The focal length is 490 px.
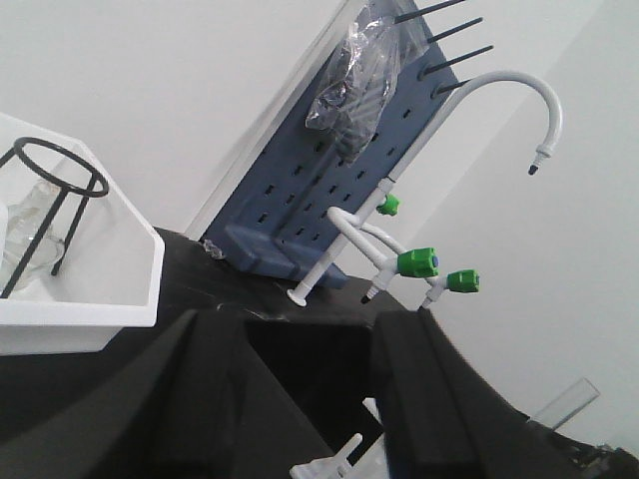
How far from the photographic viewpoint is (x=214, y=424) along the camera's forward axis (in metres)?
0.077

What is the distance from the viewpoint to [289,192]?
894 mm

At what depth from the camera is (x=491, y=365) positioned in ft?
4.458

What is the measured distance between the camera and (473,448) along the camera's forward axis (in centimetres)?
7.1

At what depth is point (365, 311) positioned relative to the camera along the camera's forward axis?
1136 mm

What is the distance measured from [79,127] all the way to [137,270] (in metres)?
0.254

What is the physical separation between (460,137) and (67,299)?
1.120 meters

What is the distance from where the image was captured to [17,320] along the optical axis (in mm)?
332

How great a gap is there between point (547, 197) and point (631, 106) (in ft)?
1.044

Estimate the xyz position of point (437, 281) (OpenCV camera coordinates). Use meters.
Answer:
(0.240, 0.112, 0.888)

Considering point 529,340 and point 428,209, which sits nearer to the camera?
point 529,340

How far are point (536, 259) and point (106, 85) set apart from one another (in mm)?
1191

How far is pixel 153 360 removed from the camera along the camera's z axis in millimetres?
91

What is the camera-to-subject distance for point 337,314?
0.988 meters

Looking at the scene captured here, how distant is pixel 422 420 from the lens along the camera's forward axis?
0.256 feet

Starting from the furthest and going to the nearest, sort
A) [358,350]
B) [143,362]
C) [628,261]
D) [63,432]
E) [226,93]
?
[628,261] > [358,350] > [226,93] > [143,362] > [63,432]

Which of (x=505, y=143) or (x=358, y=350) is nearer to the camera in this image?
(x=358, y=350)

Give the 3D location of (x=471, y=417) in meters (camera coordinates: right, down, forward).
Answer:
(0.026, 0.031, 0.078)

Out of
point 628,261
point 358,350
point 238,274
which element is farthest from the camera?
point 628,261

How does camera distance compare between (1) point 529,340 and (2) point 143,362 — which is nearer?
(2) point 143,362

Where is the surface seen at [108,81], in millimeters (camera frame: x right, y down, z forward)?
(-232, -164, 581)

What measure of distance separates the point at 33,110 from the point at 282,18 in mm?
346

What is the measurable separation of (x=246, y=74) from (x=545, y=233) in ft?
3.327
